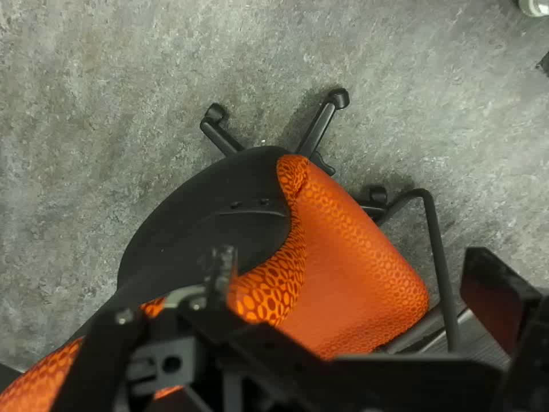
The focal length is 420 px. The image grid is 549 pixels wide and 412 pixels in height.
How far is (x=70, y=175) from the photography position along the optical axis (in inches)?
51.53

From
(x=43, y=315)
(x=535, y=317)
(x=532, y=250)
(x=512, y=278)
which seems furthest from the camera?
(x=43, y=315)

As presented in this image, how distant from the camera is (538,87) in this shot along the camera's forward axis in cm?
107.4

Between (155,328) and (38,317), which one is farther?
(38,317)

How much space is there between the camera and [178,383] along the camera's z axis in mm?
117

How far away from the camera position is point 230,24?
105.4 centimetres

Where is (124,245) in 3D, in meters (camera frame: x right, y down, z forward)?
(-0.506, 0.132, 1.404)

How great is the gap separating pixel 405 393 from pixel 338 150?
111.7 cm

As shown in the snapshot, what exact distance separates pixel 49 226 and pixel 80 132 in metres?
0.381

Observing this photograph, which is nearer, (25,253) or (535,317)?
(535,317)

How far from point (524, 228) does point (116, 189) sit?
1.248 meters

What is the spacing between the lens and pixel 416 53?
104.4cm

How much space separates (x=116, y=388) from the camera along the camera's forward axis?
84mm

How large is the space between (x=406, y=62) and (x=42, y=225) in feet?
4.094

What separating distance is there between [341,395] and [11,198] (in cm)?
157.3

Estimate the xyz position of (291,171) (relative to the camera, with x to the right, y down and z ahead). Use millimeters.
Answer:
(27, -55, 679)

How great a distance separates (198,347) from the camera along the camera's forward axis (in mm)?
109

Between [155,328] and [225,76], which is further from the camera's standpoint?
[225,76]

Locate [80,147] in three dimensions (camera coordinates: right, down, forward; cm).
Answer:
(-58.5, -17.7, 125.9)

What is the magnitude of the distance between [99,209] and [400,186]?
94.3 cm

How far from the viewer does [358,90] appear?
109.5 centimetres

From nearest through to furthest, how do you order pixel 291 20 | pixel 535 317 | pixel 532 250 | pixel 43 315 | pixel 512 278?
pixel 535 317 → pixel 512 278 → pixel 291 20 → pixel 532 250 → pixel 43 315

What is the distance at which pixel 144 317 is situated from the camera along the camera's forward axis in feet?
0.358
